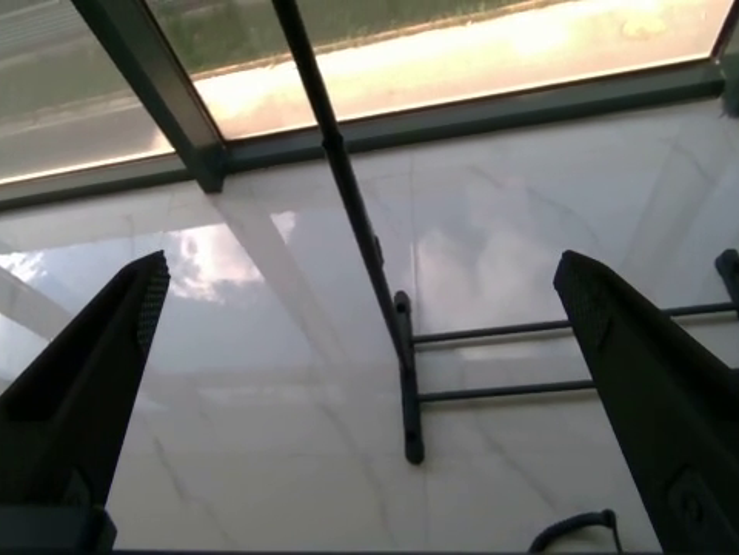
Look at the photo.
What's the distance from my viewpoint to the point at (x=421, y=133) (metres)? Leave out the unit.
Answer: 1.47
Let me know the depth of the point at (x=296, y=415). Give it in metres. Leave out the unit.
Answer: 1.13
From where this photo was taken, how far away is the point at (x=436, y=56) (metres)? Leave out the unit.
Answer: 1.36
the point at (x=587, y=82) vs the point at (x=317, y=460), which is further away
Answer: point at (x=587, y=82)
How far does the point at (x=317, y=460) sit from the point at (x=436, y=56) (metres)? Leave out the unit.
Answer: 1.06
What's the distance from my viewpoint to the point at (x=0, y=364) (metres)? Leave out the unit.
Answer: 1.30
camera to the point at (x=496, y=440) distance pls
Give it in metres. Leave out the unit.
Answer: 1.09
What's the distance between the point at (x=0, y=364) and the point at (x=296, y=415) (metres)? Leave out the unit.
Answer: 0.89
